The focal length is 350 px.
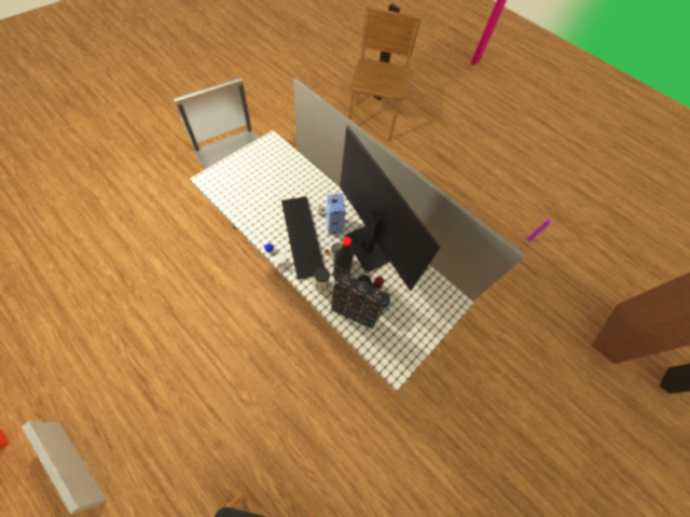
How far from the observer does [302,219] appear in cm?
164.7

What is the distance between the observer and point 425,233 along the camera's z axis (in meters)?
1.131

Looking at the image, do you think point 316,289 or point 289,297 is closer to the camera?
point 316,289

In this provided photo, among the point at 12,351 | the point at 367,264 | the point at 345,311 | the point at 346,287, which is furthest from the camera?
the point at 12,351

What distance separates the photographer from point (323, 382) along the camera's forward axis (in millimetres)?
2138

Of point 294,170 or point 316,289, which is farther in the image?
point 294,170

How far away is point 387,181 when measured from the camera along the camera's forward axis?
1.210m

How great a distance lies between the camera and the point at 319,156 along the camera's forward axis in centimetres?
207.3

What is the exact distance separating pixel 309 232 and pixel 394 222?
0.477m

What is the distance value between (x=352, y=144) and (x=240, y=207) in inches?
25.75

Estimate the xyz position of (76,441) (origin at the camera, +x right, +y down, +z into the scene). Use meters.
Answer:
(-1.474, 1.001, 1.894)

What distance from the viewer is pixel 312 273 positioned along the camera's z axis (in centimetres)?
152.1

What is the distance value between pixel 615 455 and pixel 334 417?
1.708 m

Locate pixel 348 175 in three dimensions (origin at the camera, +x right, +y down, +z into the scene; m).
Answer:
(0.016, -0.358, 1.483)

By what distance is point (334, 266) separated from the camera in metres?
1.440

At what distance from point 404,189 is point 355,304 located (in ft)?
2.254

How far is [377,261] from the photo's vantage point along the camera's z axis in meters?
1.583
